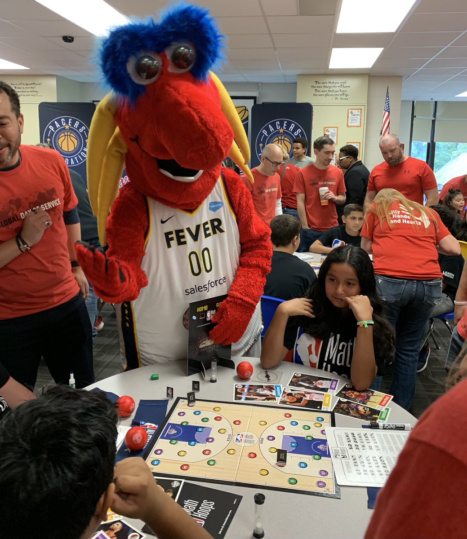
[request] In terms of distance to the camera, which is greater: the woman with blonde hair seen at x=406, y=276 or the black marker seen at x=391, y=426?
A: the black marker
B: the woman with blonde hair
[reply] B
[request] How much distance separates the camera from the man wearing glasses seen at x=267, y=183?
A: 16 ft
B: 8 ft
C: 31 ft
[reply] A
